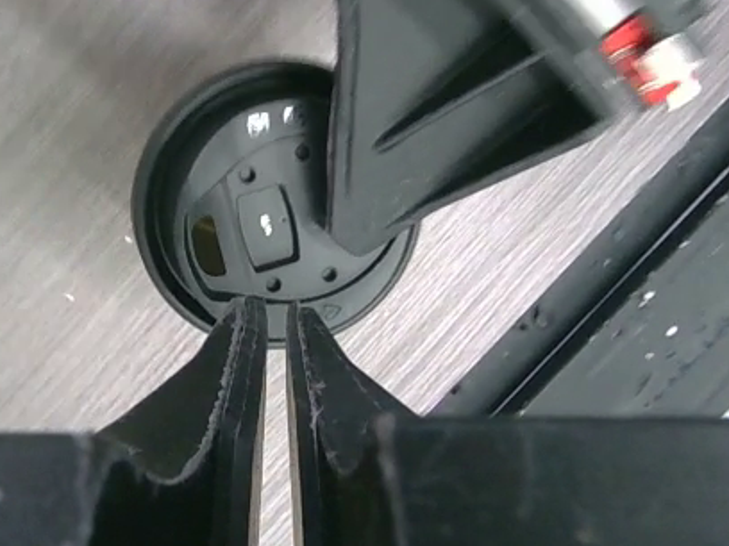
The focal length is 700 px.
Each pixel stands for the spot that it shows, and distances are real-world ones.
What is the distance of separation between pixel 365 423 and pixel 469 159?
0.106 metres

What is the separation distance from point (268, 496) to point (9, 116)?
0.215 m

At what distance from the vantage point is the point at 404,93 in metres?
0.161

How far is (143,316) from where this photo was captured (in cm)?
29.9

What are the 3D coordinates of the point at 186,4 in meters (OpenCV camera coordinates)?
(-0.070, -0.105, 0.263)

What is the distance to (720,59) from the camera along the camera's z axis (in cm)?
35.5

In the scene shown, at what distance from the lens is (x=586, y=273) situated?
0.392m

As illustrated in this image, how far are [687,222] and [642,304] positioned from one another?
50mm

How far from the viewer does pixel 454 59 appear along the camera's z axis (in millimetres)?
156

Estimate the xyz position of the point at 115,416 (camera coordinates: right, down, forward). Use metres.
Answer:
(-0.112, 0.065, 0.309)

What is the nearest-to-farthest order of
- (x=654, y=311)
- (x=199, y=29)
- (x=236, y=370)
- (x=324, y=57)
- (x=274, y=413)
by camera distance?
1. (x=236, y=370)
2. (x=199, y=29)
3. (x=324, y=57)
4. (x=274, y=413)
5. (x=654, y=311)

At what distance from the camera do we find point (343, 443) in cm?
7.7

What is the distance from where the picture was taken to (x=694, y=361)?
41.0 centimetres

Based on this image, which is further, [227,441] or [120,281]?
[120,281]

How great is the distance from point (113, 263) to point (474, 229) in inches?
6.57

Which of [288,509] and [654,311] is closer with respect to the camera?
[288,509]

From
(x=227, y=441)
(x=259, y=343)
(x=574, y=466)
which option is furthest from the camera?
(x=259, y=343)

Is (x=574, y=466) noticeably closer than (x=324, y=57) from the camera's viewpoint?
Yes

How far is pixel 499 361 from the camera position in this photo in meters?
0.389

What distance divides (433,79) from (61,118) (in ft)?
0.555

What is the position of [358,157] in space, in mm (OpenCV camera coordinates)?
(-2, -29, 174)

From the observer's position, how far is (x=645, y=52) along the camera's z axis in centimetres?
13.6

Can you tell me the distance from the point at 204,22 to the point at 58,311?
135mm
